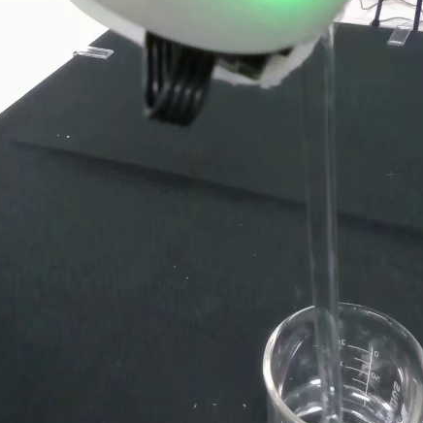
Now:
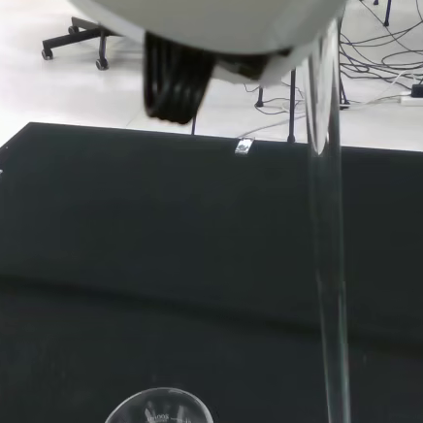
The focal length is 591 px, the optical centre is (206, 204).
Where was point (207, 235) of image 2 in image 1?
[358, 134]
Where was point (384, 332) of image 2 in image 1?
out of view
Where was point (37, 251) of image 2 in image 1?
[154, 139]
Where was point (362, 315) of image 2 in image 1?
out of view
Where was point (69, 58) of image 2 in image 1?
out of view
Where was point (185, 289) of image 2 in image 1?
[334, 194]
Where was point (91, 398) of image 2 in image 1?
[222, 308]
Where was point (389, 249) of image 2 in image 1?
out of view
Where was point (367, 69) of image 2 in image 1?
out of view
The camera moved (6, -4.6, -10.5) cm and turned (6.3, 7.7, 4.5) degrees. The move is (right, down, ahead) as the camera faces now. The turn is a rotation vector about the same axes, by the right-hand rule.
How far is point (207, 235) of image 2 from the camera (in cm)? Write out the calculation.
Same point in image 1: (358, 134)
Lens distortion: small
Without the rotation = (358, 134) rotated by (-6.3, -7.7, -4.5) degrees = (272, 192)
Shift in x = 272 − 207 = 65 px
Pixels from centre = 272 − 206 = 66 px
Depth = (focal length × move right − pixels from centre × move ahead) / shift = (591 × 6 − 66 × (-10.5)) / 65 = (3546 − (-693)) / 65 = 4239 / 65 = 65.2 cm
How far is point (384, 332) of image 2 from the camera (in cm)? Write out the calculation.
Same point in image 1: out of view, so can't triangulate
Depth by eye ≈ 53.1 cm
